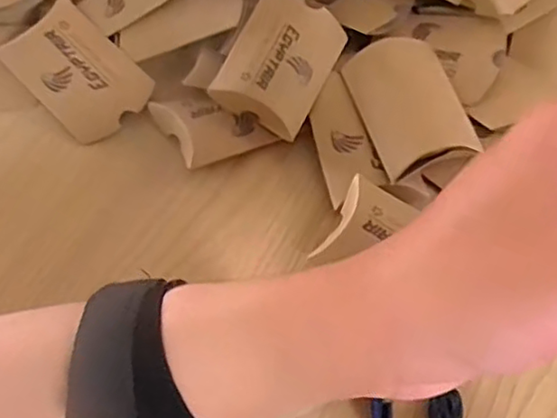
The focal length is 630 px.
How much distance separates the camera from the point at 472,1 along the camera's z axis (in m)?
0.399

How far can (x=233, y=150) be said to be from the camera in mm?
370

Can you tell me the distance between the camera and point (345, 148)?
0.372m

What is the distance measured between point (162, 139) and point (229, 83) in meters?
0.052

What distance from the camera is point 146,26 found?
0.397 metres

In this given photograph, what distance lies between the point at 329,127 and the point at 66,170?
156 mm

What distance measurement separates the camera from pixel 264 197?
368mm

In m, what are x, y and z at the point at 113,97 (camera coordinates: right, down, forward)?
(-0.100, -0.066, 0.379)

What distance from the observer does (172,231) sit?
1.161ft

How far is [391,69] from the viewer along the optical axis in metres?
0.387

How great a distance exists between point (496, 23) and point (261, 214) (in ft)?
0.612

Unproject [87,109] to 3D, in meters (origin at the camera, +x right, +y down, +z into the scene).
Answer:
(-0.115, -0.058, 0.374)

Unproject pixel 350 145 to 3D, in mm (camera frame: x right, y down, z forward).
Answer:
(40, -35, 372)

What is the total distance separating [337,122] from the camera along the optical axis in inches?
14.88

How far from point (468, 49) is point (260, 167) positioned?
0.145m

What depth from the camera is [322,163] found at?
371 mm

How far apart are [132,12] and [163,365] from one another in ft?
0.895

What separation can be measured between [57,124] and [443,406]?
10.52 inches
